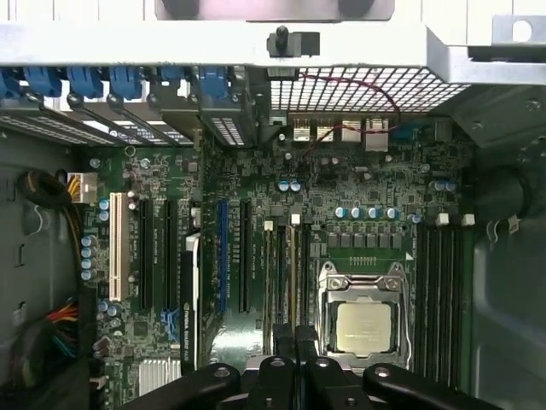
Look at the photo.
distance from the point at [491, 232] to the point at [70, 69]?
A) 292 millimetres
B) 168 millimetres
A

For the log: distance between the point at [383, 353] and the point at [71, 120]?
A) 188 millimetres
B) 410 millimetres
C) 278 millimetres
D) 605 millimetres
C

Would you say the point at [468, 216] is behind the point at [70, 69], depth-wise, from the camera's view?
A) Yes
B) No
A

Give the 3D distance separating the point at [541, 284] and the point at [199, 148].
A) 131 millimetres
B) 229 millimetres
B

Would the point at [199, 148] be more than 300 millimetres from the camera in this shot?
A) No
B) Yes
A

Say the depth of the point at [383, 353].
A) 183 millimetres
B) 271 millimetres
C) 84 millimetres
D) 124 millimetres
B

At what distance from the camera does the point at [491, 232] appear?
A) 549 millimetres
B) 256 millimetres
B

